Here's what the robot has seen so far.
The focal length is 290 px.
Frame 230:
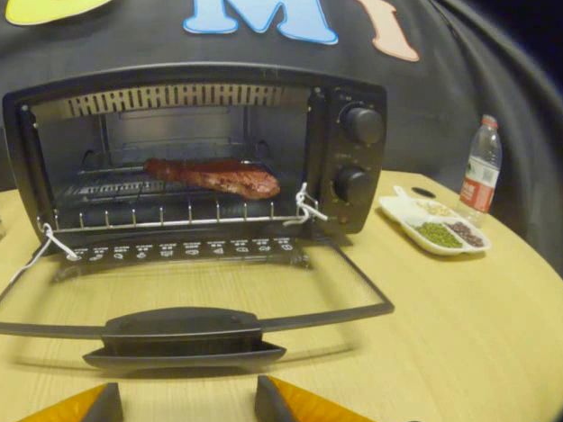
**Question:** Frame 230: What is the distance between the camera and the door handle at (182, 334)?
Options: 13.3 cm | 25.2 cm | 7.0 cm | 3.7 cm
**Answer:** 13.3 cm

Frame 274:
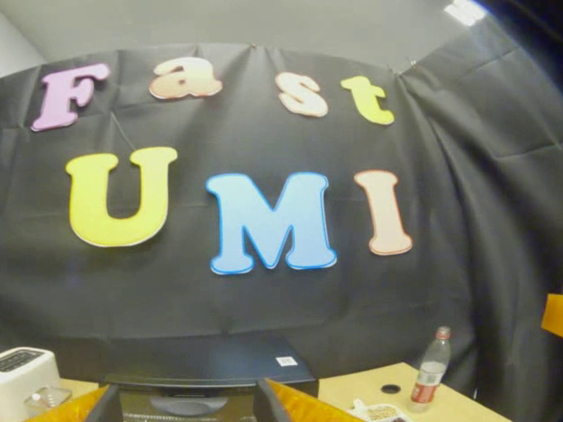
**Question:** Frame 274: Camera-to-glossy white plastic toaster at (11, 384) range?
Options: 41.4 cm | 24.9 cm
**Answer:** 24.9 cm

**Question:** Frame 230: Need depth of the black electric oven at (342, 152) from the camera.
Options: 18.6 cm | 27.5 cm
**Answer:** 27.5 cm

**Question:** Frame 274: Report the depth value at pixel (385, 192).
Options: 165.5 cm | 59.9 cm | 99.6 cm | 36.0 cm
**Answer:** 99.6 cm

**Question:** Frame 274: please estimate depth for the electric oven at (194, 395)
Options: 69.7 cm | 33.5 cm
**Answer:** 33.5 cm

